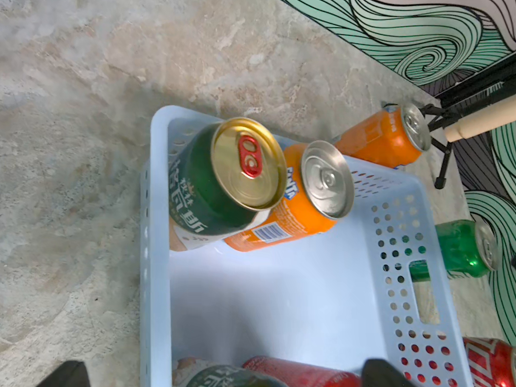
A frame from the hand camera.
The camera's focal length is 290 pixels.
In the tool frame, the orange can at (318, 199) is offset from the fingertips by 2.5 inches to the right, 0.3 inches up and 4.5 inches forward.
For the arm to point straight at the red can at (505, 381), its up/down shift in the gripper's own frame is 7.3 inches down.
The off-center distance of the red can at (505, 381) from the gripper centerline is 11.3 inches to the right.
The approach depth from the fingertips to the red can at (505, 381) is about 4.8 inches.
